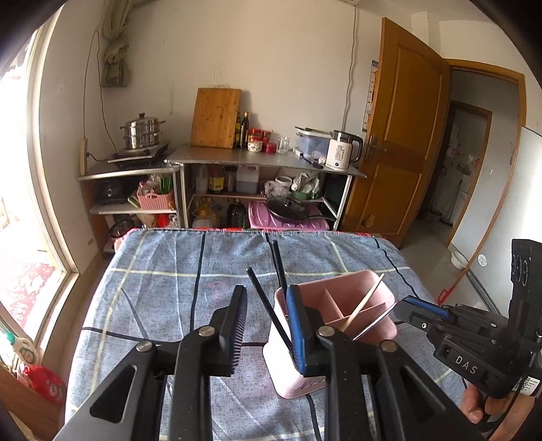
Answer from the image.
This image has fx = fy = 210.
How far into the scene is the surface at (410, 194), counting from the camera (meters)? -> About 1.457 m.
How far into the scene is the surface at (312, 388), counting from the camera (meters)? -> About 0.231 m.
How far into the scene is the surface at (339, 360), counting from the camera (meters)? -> About 0.061 m.
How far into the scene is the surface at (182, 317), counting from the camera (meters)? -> About 0.312 m.
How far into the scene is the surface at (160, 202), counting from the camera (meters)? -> About 1.101 m.
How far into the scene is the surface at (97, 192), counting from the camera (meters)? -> About 1.050 m.
